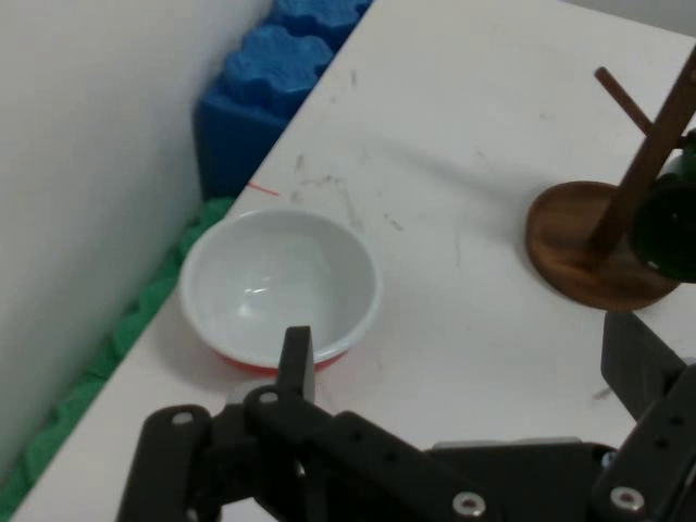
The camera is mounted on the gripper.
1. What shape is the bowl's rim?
The bowl's rim is round.
2. Guess how far the red bowl at (280, 288) is from the lens. Use mm. No need to be exact.
531 mm
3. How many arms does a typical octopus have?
A typical octopus has eight arms.
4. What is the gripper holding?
The gripper doesn't appear to be holding anything.
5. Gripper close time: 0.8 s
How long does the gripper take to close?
The gripper takes 0.8 s to close.
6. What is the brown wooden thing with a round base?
It looks like a wooden mug stand.
